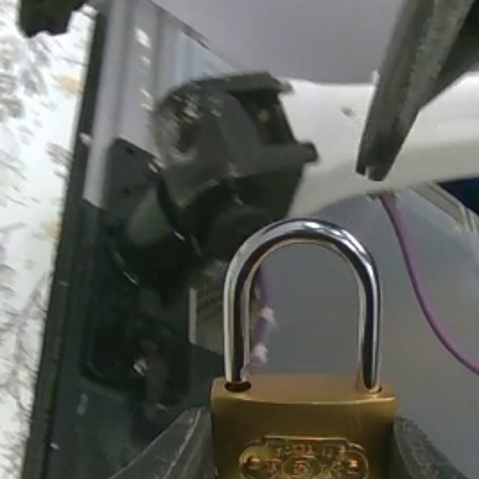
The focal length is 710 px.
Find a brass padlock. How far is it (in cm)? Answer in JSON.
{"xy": [300, 440], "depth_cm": 13.9}
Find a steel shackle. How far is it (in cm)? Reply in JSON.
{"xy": [300, 230], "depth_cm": 13.3}
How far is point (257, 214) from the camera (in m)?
0.380
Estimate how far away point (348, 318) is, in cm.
61.4
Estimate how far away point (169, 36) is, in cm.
62.7
